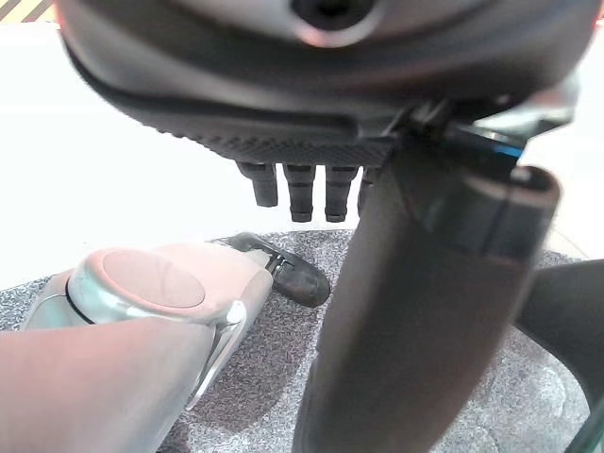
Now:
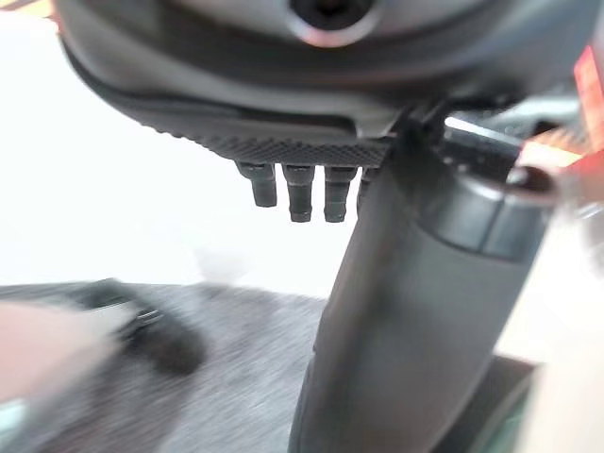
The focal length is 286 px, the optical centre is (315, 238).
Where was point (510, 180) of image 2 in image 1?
on the gripper
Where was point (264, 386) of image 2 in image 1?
hidden
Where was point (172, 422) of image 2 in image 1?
[294, 355]
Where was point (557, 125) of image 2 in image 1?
on the gripper
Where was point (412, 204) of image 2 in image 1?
on the gripper
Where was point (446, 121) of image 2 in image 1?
moved
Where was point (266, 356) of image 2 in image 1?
hidden
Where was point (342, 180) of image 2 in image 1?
on the gripper
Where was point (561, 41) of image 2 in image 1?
on the gripper
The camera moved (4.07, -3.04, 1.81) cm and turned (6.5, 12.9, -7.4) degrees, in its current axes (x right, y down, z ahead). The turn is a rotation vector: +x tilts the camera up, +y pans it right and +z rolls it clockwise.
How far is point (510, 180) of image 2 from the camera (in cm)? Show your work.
Match in image 1: it moves with the camera, so can't triangulate
Estimated depth ≈ 4.9 cm
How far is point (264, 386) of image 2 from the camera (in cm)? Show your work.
Match in image 1: hidden, so can't triangulate
Estimated depth ≈ 47.6 cm
